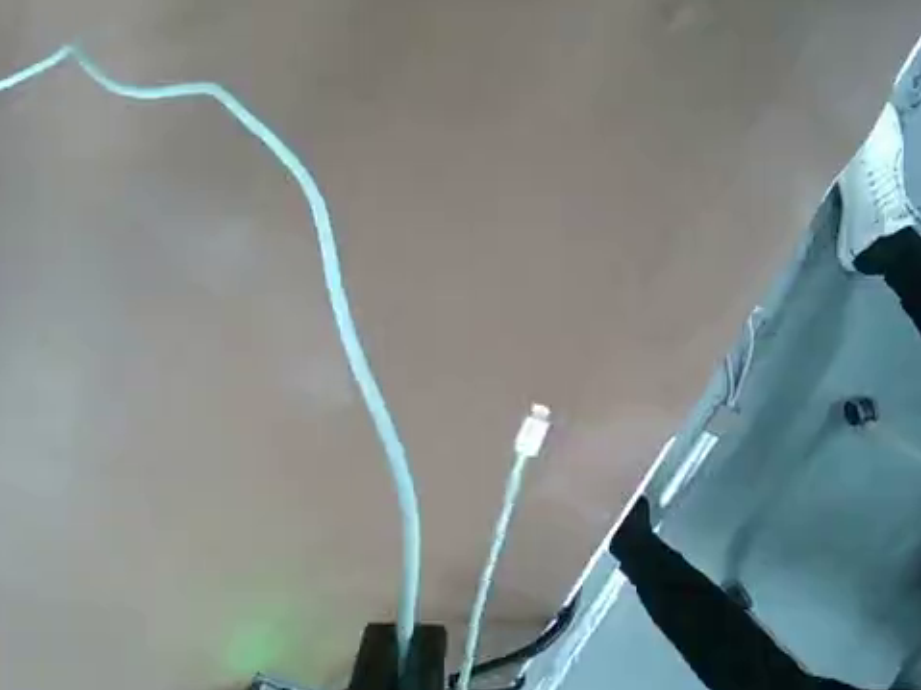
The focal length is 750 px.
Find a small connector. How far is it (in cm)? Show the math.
Position in the image: (535, 425)
Opposite edges: (523, 455), (544, 405)
Span in pixels = sqrt((544 - 523)**2 + (455 - 405)**2) = 54 px
Real span ~ 4.0 cm
Depth = focal length * real span / span in pixels = 750 * 4.0 / 54 = 55.6 cm
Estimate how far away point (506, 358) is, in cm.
53.4
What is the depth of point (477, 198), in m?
0.488
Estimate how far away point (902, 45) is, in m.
0.471
